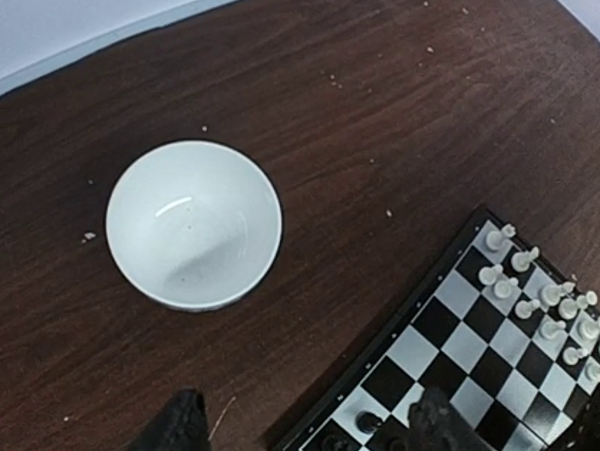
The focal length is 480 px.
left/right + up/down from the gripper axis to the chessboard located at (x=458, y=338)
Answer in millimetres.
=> Aligning the claw with the chessboard located at (x=458, y=338) in the end effector's frame takes 119 mm right and 186 mm down.
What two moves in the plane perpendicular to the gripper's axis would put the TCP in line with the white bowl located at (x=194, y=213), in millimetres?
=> The in-plane displacement from the gripper axis to the white bowl located at (x=194, y=213) amounts to 86 mm left and 95 mm down.
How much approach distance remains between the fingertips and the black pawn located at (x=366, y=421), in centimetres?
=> 14.2 cm from the fingertips.
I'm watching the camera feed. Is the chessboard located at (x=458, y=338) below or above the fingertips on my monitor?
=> The chessboard located at (x=458, y=338) appears above the fingertips in the photo.
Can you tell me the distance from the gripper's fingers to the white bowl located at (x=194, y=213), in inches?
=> The fingertips are 10.9 in from the white bowl located at (x=194, y=213).
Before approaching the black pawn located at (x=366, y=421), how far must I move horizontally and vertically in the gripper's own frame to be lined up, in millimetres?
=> In gripper coordinates, pointing the fingers straight at the black pawn located at (x=366, y=421) calls for a shift of 41 mm right and 206 mm down.
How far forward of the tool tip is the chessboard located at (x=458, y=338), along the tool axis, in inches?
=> I'd say 8.0 in.
